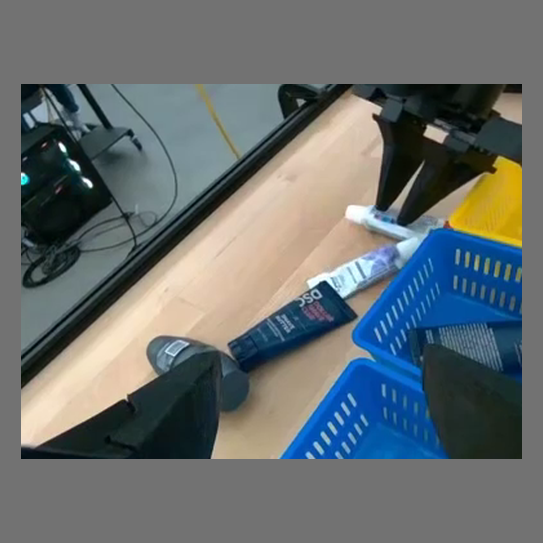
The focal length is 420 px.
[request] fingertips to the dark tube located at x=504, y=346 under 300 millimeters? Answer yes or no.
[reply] Yes.
